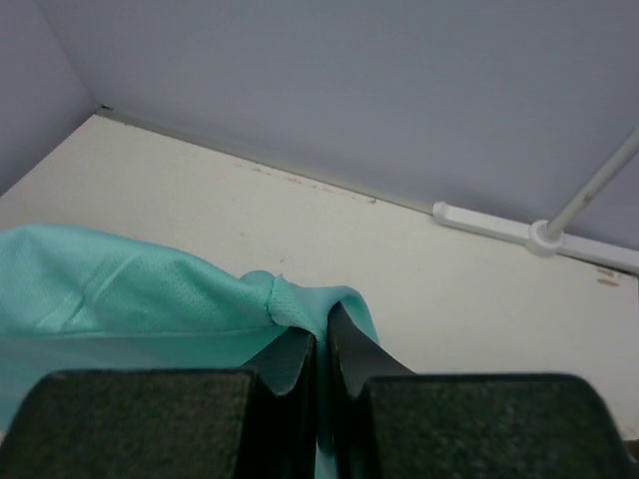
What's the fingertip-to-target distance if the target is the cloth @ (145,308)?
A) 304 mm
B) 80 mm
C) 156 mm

B

